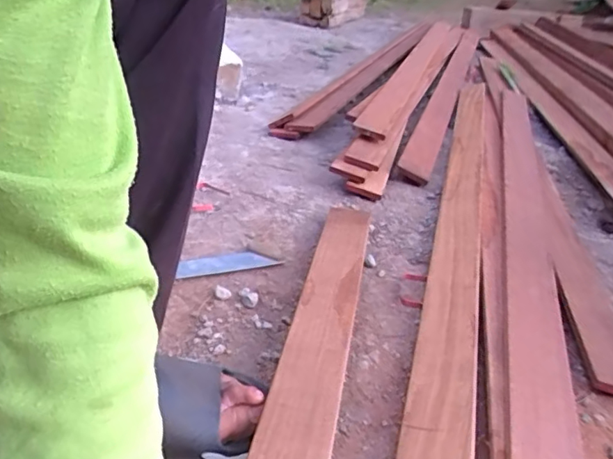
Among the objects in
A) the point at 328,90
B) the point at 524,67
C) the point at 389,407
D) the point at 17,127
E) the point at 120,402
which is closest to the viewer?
the point at 17,127

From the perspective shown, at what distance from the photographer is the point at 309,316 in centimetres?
57.9

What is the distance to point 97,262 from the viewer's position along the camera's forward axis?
22.5cm

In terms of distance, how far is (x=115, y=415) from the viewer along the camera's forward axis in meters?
0.23

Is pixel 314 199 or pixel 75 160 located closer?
pixel 75 160

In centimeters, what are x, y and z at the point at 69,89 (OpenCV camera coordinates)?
(-9.3, -5.5, 21.2)

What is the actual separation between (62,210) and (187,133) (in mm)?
191

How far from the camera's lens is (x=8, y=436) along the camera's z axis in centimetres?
22.8

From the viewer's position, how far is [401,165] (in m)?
0.98

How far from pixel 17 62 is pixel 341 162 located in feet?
2.42

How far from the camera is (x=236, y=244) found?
0.76 m

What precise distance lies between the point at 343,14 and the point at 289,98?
4.453 ft

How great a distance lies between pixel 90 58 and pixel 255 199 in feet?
2.15

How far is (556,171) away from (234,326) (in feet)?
2.86

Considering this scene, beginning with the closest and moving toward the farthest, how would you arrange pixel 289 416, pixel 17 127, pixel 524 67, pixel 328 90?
pixel 17 127 < pixel 289 416 < pixel 328 90 < pixel 524 67

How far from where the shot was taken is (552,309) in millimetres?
636

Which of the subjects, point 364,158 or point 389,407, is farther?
point 364,158

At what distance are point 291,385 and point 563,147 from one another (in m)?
1.04

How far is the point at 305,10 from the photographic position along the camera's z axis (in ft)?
7.78

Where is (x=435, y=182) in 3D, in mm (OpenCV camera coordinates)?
(247, -90, 1013)

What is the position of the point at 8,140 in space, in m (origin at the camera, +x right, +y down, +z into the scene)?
(-0.112, -0.034, 0.203)

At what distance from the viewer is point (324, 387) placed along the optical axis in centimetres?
49.0
